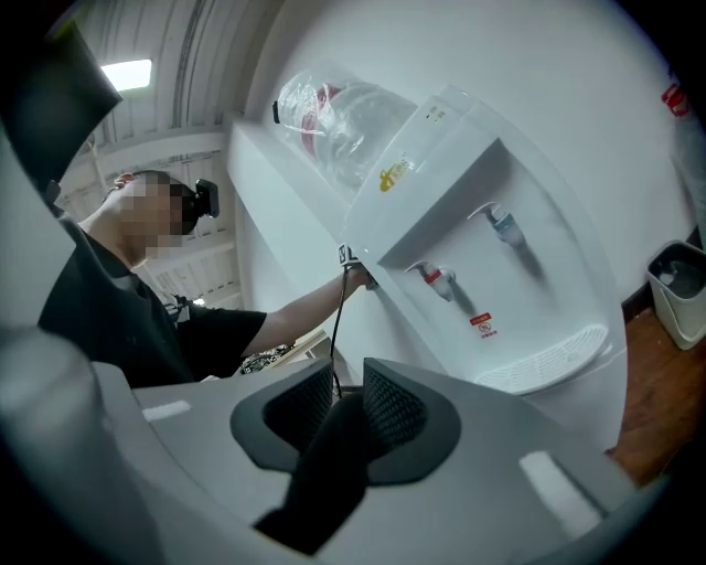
Locate any taps and estimate the distance from the camera (cm).

(435,280), 20.3 cm

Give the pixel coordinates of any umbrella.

I can't see the umbrella here.

Guess how far pixel (352,217) is from the lens. In cm, please. Reply in plain English.

Its depth is about 27.6 cm.

